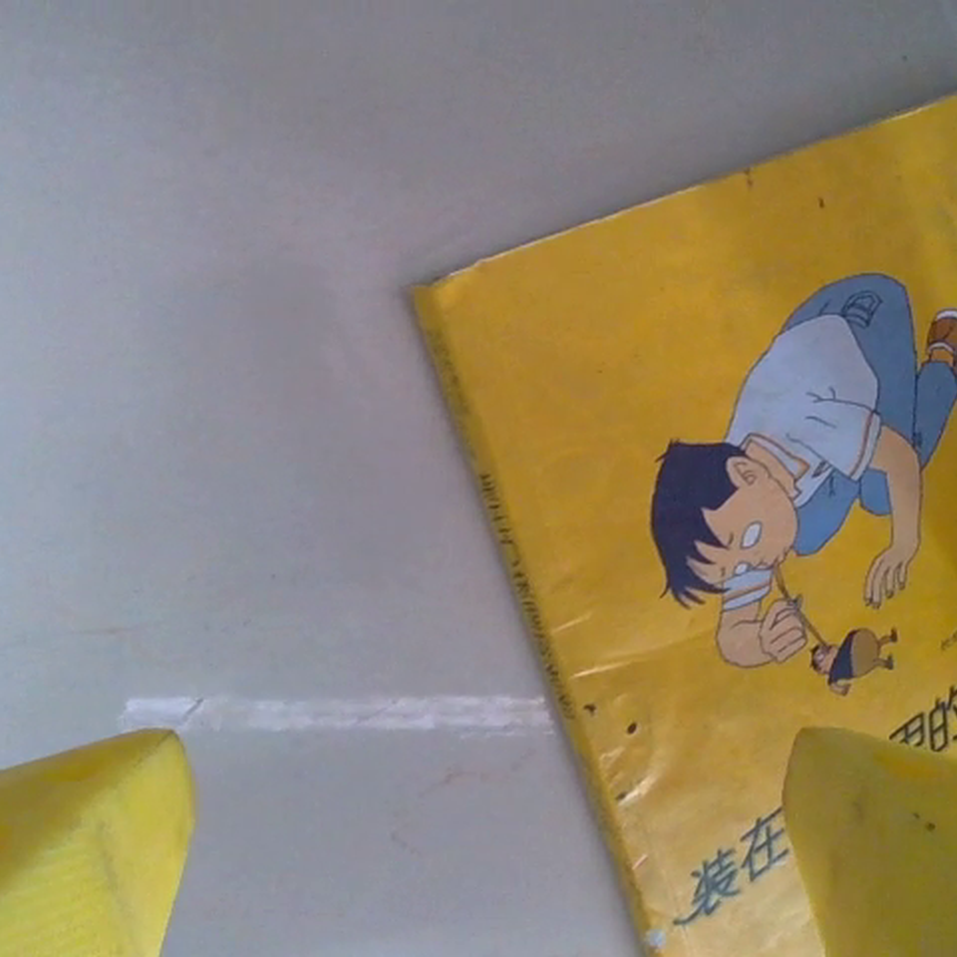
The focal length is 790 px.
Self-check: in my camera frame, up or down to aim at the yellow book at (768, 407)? up
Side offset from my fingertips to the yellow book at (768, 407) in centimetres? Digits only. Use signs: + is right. 6
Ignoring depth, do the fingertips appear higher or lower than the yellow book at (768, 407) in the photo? lower
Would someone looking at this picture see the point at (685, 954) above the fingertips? no
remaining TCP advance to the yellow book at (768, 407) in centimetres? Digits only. 9
